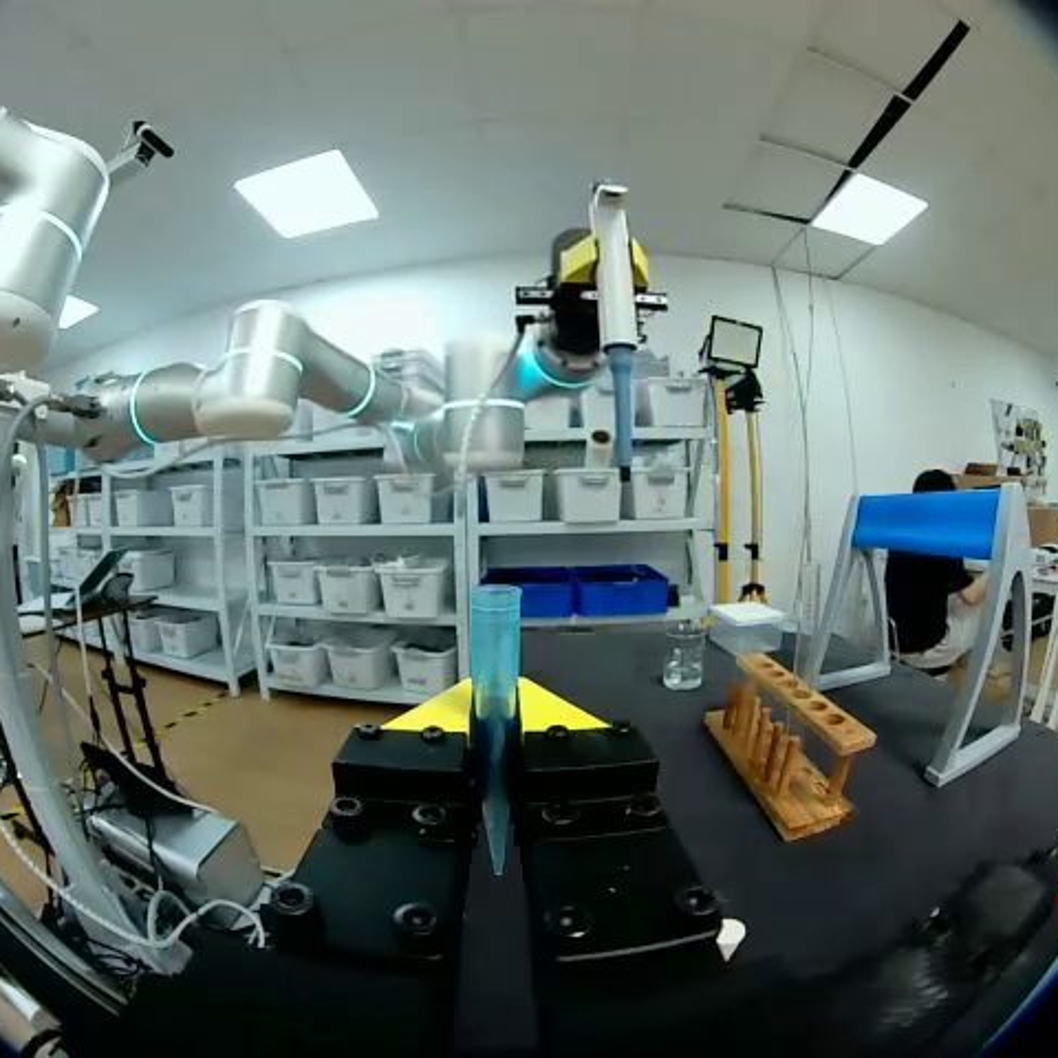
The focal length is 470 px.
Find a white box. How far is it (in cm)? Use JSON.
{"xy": [589, 494], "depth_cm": 197.9}
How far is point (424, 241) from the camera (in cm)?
242.7
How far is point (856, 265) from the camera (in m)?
2.14
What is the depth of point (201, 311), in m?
2.87
